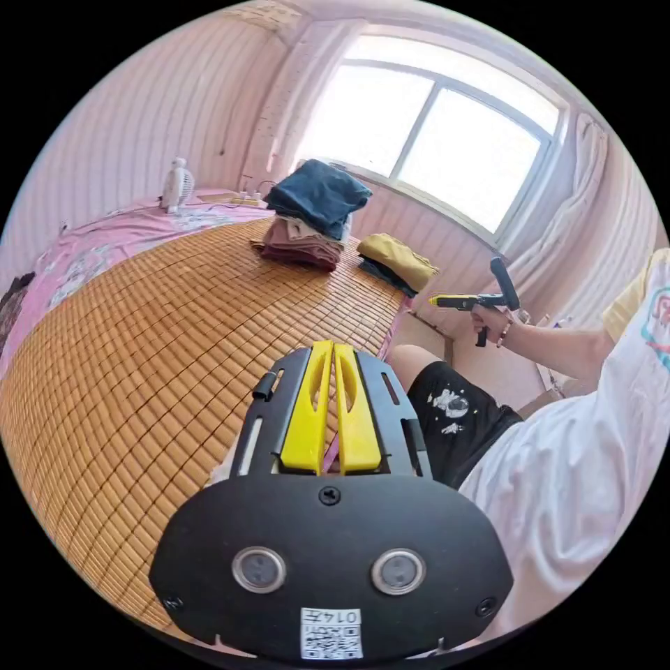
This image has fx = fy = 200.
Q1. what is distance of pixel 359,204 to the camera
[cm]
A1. Somewhere near 55.1 cm.

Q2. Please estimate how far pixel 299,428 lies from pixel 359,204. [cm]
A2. Best guess: 68.6 cm.

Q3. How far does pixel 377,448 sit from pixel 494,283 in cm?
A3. About 174.0 cm apart.

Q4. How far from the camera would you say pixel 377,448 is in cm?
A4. About 6.4 cm from the camera.

